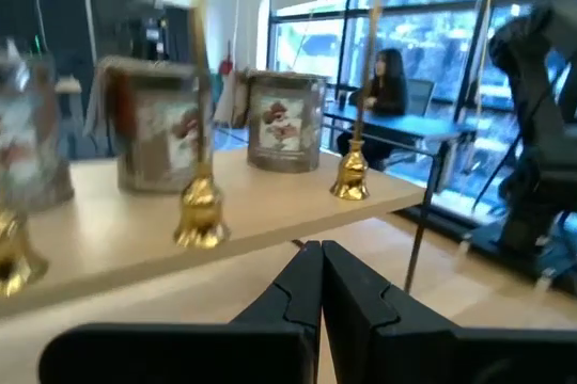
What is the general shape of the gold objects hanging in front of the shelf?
Bell-shaped

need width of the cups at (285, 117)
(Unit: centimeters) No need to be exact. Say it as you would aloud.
seven centimetres

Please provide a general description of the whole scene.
A robot gripper is seen in the foreground before a light wooden surface holding several containers with pictures on them, with shiny gold ornaments hanging in front. In the background, a person with long dark hair sits at a table near large windows. Dark mechanical equipment stands on the right side.

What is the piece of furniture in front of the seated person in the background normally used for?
Working or placing items on

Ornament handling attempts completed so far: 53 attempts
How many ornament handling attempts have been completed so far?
A total of 53 attempts have been completed so far.

